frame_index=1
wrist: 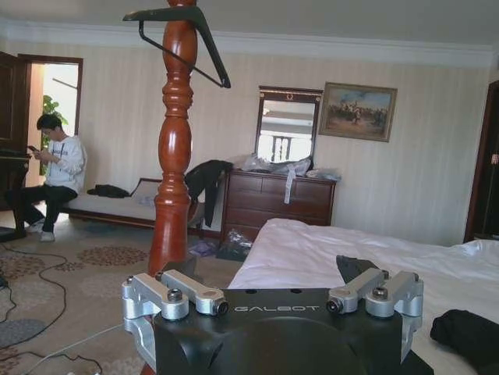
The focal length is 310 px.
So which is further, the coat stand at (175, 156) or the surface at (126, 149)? the surface at (126, 149)
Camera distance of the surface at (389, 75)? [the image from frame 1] 11.4 ft
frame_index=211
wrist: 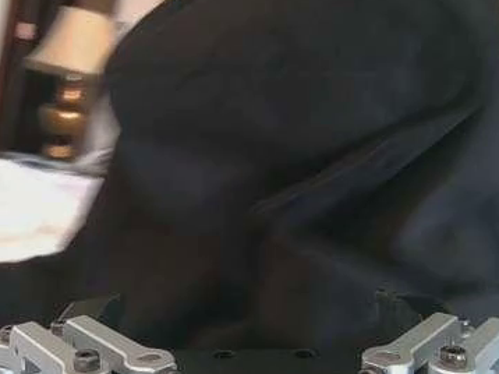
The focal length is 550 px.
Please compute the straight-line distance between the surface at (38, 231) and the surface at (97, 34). 5.2 ft
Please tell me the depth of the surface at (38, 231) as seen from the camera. 3.7 ft
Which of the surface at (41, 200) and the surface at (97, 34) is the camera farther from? the surface at (97, 34)
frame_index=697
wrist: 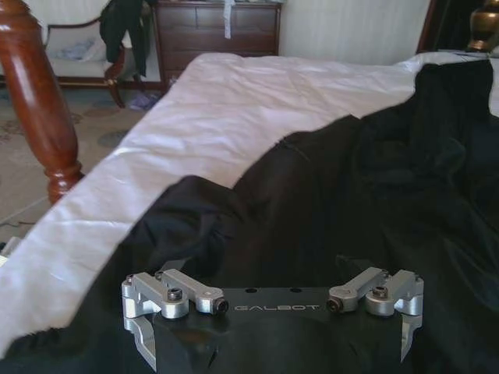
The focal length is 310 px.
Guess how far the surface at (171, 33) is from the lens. 9.3 ft
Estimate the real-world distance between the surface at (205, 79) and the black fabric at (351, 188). 2.9 ft
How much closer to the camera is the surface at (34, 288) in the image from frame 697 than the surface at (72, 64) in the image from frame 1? 12.0 ft
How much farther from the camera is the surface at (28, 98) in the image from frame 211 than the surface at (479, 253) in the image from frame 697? 10.7 ft
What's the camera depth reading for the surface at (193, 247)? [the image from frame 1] 10.1 ft
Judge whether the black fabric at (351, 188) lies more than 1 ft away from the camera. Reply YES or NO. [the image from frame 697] YES
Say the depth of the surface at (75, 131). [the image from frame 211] 8.5 ft
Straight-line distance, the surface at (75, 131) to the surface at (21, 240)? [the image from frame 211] 5.5 ft
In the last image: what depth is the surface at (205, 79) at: 3.7 ft
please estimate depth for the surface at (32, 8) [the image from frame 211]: 11.5 ft
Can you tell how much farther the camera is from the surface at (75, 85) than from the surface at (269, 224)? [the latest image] 8.2 ft
